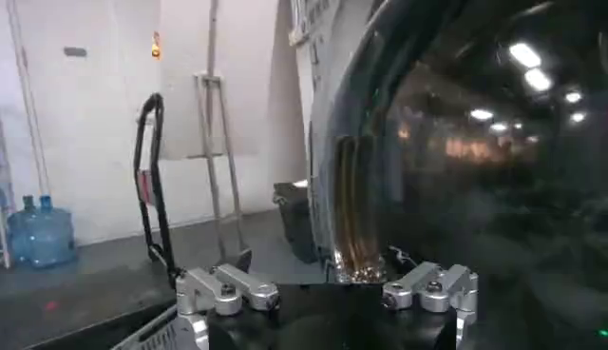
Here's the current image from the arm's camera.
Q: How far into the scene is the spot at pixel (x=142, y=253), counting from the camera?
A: About 2.26 meters.
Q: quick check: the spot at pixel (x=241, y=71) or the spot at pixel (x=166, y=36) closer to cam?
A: The spot at pixel (x=166, y=36).
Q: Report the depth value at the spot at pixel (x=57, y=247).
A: About 2.04 meters.
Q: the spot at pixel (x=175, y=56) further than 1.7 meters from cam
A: No.
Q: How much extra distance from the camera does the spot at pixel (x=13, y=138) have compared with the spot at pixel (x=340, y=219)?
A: About 1.89 meters.
